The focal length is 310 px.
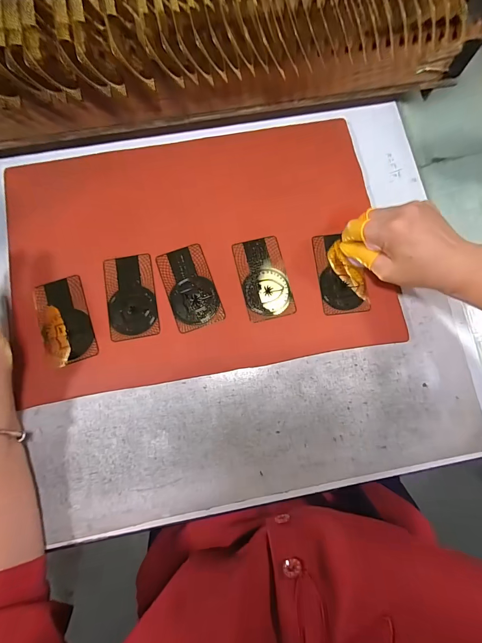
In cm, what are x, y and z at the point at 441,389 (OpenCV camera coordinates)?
(19.9, 6.7, 30.7)

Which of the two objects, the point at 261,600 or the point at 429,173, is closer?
the point at 261,600

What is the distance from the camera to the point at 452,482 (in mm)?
1032

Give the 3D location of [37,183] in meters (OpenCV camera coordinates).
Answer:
(-0.224, -0.153, 0.342)

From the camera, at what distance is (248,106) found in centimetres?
34.1

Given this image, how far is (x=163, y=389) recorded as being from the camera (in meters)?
0.30

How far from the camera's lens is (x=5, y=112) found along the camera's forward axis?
0.964 ft

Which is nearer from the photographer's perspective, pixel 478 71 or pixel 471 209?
pixel 471 209

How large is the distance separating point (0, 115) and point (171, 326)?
0.26m

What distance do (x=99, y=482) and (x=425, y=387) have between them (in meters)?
0.32

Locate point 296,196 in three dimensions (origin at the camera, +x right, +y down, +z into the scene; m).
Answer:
(0.061, -0.138, 0.342)

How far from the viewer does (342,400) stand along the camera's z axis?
30.5 cm

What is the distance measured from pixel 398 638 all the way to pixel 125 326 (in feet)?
0.95

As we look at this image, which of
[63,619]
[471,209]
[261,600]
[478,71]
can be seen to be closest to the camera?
[261,600]

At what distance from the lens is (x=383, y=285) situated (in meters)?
0.32

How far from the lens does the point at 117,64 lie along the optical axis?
28.0 centimetres

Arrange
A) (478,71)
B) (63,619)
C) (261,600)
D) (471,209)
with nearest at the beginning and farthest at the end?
(261,600) < (63,619) < (471,209) < (478,71)

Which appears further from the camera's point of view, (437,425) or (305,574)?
(437,425)

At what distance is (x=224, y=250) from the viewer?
0.32 meters

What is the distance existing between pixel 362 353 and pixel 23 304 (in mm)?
340

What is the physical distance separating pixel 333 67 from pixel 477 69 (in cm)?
22.7

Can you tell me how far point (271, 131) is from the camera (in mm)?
374

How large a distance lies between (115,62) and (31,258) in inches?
7.91
